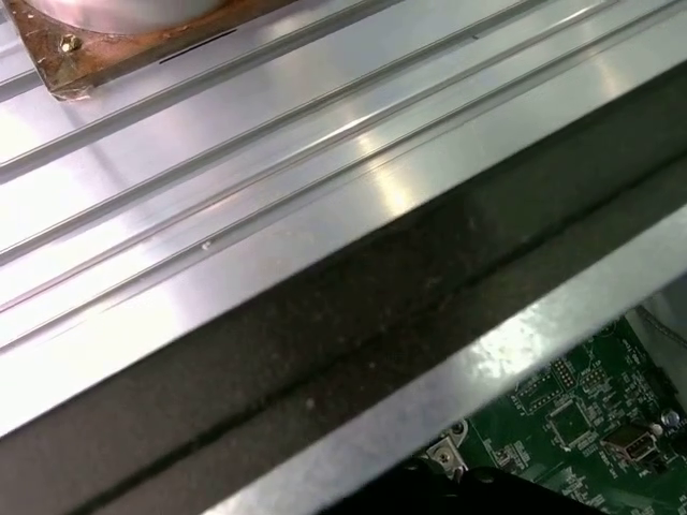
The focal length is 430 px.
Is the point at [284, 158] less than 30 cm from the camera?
Yes.
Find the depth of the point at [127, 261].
~20.4 cm.
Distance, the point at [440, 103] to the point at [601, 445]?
~18.5 cm.
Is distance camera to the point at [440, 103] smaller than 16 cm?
No.
